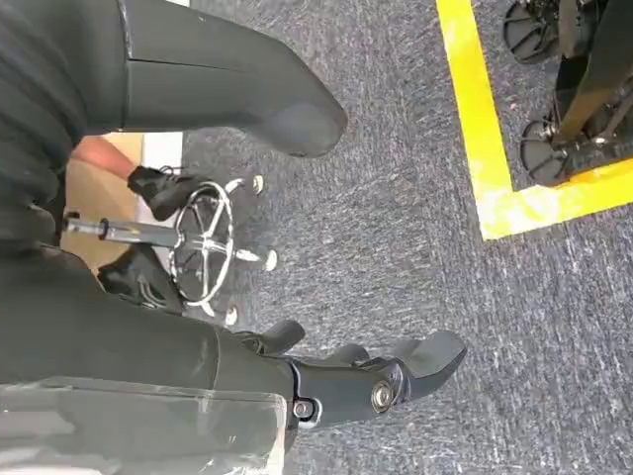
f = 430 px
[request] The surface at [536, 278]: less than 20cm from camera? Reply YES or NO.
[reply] NO.
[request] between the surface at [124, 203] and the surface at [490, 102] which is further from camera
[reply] surface at [124, 203]
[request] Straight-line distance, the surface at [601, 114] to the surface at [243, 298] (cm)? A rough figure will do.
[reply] 80
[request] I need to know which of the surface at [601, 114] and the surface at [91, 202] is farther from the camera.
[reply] surface at [91, 202]
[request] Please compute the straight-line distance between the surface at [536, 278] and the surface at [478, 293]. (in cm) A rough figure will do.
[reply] 9
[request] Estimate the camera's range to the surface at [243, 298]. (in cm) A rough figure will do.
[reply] 103
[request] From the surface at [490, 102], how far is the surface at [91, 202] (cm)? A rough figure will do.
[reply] 100
